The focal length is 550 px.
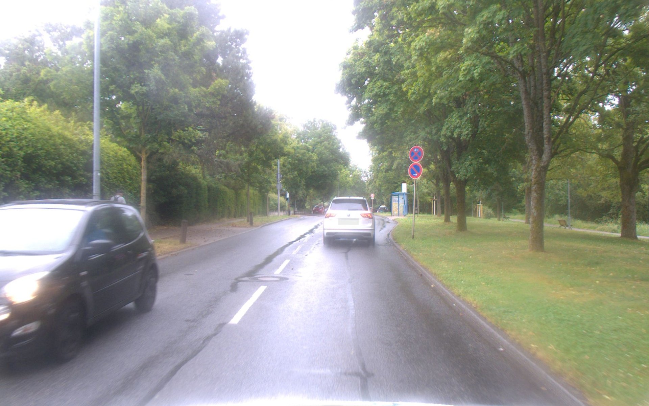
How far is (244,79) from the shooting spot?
2251cm

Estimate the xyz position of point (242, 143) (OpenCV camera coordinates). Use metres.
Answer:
(-4.39, -2.68, 27.52)

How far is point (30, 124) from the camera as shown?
13883mm

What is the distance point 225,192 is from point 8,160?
2445cm

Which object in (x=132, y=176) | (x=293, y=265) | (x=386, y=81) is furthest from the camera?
(x=386, y=81)

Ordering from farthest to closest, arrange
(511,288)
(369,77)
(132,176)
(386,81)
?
(369,77), (386,81), (132,176), (511,288)

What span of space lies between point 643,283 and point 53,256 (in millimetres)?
8080

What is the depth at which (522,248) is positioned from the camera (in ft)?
46.4

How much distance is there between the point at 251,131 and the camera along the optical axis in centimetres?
2365

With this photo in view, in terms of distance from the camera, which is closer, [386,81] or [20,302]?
[20,302]

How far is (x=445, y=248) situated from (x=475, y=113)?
5668 mm

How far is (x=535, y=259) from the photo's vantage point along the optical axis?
12.1 m

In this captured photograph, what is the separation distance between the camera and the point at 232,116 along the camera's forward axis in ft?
87.2

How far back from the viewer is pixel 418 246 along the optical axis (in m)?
16.6

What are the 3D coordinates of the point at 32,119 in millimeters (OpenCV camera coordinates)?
(-7706, -1981, 14142)

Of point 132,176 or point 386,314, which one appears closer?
point 386,314

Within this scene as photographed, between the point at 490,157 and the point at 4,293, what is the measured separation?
61.7 feet

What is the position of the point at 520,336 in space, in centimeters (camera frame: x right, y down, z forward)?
(204, 140, 586)

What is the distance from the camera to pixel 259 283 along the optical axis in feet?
32.9

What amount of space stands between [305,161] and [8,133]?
44.6 meters

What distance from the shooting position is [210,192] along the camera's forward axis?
3317cm

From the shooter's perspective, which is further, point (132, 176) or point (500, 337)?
point (132, 176)

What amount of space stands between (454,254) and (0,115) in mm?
11657
